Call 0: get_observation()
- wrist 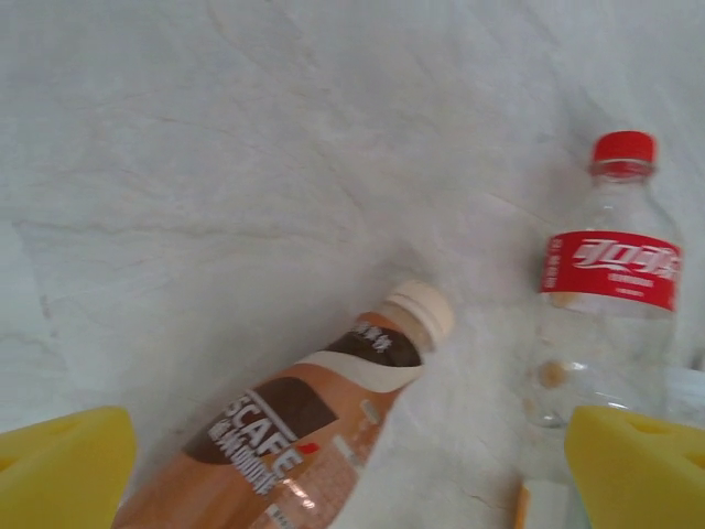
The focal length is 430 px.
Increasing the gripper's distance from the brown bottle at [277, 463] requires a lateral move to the right.
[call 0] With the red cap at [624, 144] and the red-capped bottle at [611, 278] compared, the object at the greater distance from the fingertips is the red cap.
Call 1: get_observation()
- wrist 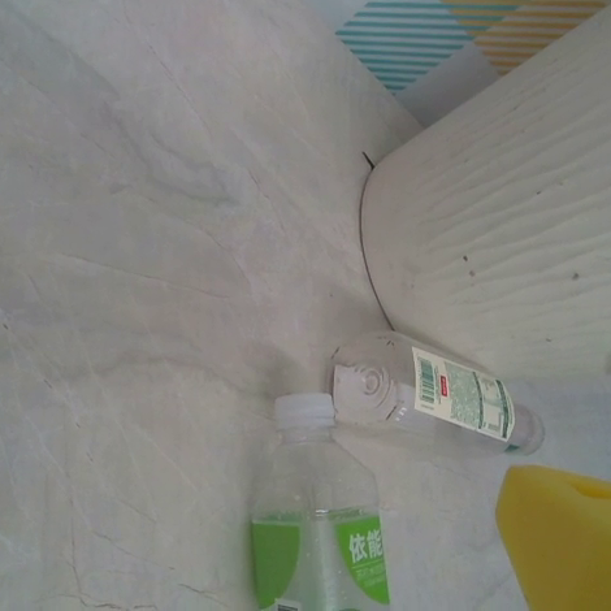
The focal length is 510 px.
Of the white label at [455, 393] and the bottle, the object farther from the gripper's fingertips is the white label.
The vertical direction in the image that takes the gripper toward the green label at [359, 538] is down.
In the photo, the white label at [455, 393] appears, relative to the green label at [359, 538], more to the right.
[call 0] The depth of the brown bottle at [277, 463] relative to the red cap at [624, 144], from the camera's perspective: closer.
